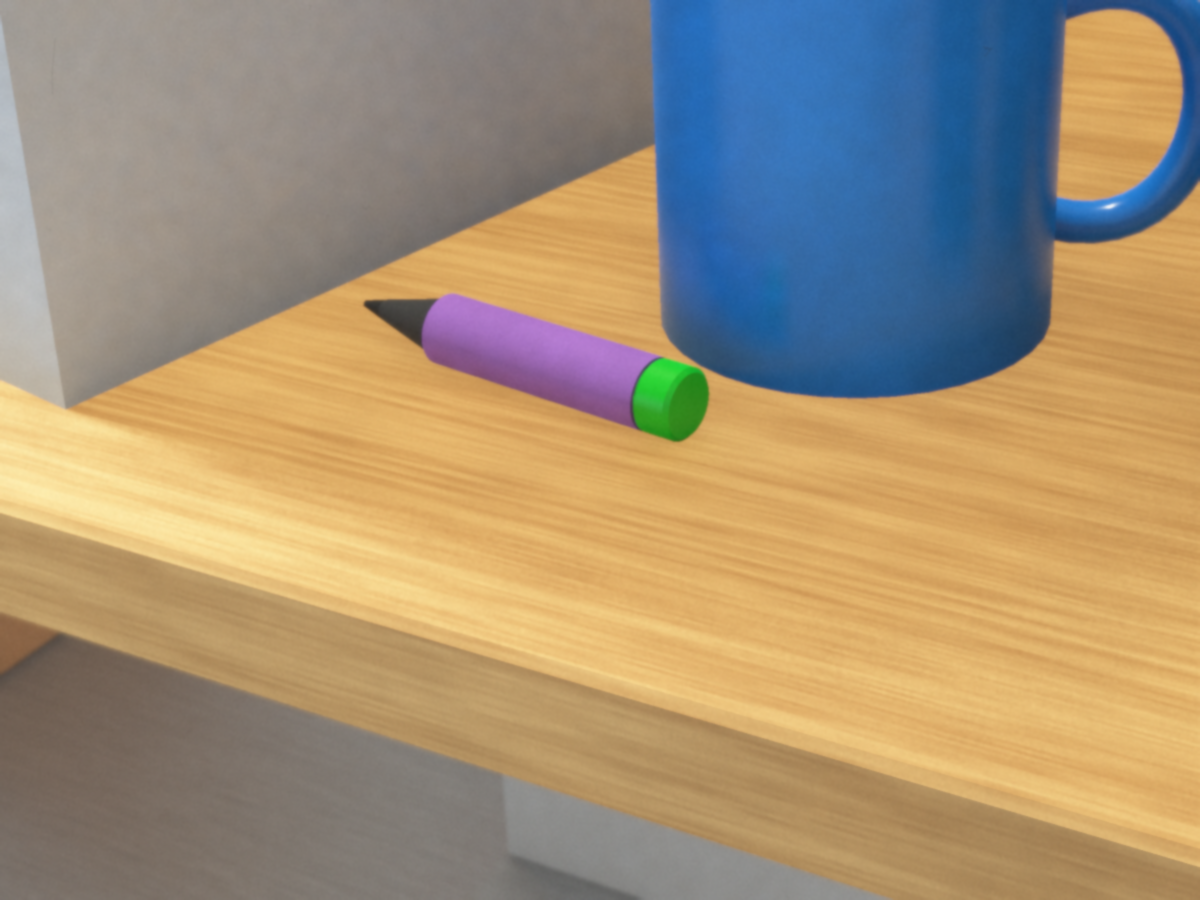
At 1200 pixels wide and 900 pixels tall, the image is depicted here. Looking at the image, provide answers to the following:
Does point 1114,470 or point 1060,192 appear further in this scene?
point 1060,192

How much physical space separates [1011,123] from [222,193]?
0.595 ft

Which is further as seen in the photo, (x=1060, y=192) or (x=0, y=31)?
(x=1060, y=192)

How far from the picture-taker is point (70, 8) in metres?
0.509

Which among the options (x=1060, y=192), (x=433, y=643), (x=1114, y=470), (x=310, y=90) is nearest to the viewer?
(x=433, y=643)

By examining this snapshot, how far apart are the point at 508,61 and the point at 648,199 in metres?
0.053

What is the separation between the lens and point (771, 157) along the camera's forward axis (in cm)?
50.7

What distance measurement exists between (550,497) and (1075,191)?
205 mm

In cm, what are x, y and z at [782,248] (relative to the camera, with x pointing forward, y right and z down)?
(51.5, 3.9, -4.3)

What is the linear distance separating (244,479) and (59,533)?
0.131ft

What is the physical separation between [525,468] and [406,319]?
0.203ft

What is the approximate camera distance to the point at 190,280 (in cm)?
55.6

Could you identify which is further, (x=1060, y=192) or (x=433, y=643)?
(x=1060, y=192)

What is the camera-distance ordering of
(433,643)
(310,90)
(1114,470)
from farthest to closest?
(310,90)
(1114,470)
(433,643)

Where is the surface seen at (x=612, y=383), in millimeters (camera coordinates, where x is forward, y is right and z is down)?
(511, 3, -14)

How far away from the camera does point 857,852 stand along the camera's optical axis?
41.9cm

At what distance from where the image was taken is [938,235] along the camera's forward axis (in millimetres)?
511

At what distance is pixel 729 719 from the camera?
423mm

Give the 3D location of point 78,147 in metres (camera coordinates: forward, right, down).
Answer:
(0.521, -0.113, -0.066)

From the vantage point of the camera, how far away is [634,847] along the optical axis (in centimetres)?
177.8

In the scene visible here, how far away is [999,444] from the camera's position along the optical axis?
19.93 inches

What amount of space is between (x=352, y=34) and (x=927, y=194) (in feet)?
0.496

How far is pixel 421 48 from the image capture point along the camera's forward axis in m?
0.591
